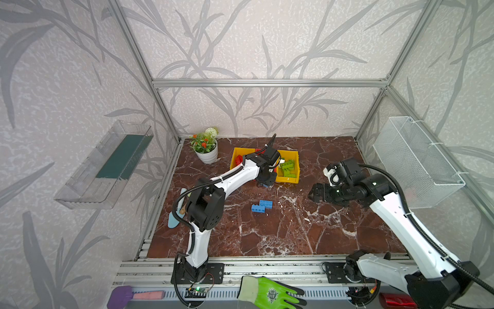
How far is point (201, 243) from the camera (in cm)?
58.2
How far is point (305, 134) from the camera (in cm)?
126.1
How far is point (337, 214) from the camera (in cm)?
91.0
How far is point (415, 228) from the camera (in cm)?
42.6
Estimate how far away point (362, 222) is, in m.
0.886
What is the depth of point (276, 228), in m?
0.868
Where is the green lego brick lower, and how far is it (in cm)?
(287, 166), 104.1 cm
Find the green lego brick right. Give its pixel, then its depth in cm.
(287, 173), 102.4 cm
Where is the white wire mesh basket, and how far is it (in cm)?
(422, 173), 64.5 cm
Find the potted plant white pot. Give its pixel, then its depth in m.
(210, 157), 1.049 m
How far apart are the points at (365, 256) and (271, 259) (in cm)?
36.2
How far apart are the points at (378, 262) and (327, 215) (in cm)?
33.4
